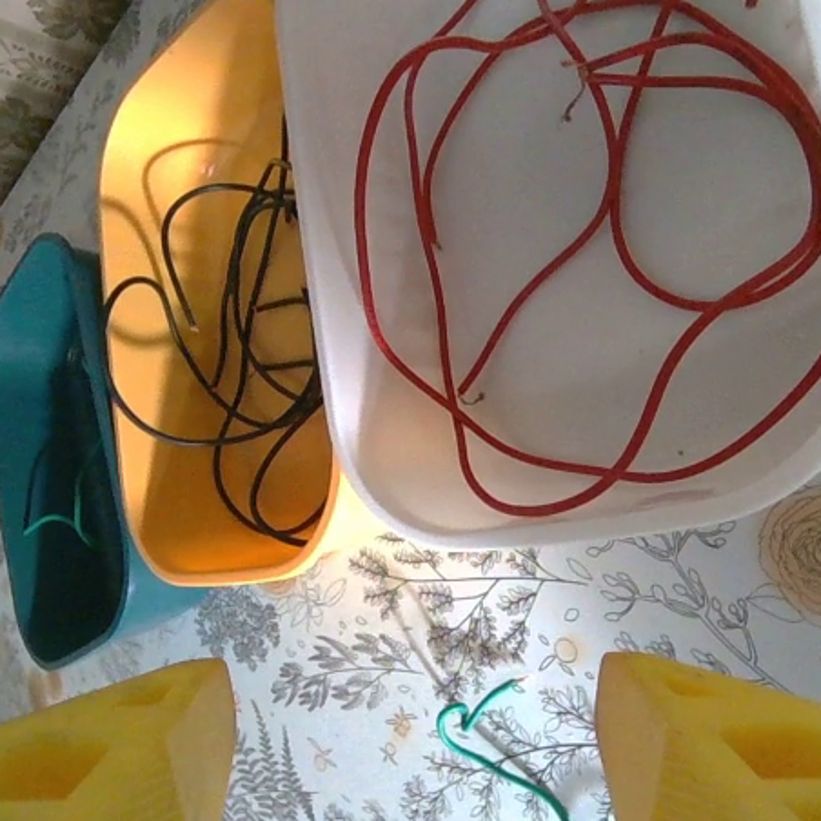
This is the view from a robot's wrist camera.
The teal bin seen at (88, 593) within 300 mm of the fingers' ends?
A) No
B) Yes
A) No
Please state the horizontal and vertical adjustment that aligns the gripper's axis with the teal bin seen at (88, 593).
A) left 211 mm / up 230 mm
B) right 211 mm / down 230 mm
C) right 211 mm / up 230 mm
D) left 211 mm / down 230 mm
D) left 211 mm / down 230 mm
